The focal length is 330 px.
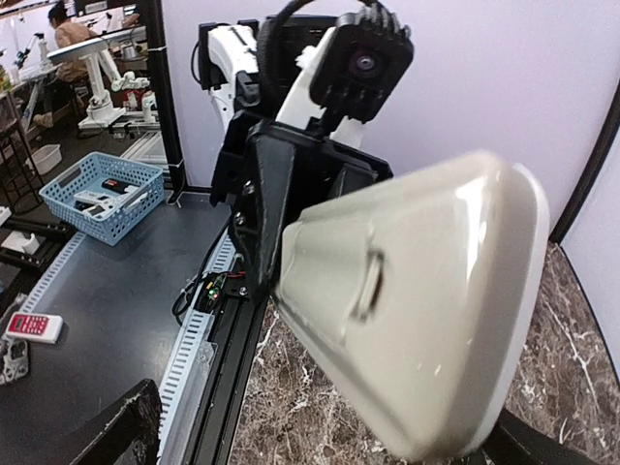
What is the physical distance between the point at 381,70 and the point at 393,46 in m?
0.013

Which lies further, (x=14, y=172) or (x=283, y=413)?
(x=14, y=172)

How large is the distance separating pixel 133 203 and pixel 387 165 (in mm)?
624

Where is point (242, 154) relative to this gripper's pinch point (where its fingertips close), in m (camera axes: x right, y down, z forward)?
(-0.033, -0.096, 0.089)

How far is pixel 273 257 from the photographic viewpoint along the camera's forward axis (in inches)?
5.12

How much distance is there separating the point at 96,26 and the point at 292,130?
360.0 centimetres

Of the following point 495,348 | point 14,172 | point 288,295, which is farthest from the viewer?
point 14,172

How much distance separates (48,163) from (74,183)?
230.7 cm

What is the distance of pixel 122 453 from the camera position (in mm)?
68

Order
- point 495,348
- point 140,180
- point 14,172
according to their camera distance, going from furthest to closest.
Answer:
point 14,172, point 140,180, point 495,348

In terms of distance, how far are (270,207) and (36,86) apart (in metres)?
3.659

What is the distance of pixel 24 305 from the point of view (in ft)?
1.653

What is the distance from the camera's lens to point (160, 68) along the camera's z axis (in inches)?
23.11

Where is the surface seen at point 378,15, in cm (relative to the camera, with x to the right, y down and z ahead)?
(3.3, -9.3, 11.8)

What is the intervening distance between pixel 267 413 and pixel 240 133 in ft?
1.268

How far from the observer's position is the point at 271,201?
0.475 feet

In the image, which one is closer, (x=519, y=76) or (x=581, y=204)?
(x=519, y=76)

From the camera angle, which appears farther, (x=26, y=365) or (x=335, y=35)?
(x=26, y=365)

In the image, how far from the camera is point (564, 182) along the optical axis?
63.9 centimetres

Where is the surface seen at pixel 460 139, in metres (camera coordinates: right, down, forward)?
(0.337, -0.197, 0.628)

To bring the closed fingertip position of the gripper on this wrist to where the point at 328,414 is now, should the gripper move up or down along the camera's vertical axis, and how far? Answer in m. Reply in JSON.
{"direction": "down", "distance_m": 0.200}

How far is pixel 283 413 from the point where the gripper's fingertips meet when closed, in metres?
0.378

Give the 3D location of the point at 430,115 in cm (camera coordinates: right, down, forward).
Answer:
(26.1, -23.7, 60.7)

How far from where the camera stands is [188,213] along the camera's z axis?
73.2 cm

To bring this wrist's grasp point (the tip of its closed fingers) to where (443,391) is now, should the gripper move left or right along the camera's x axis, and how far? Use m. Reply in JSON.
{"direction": "right", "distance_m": 0.019}

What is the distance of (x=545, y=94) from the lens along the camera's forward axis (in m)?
0.522

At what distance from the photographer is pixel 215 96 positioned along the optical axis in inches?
19.13
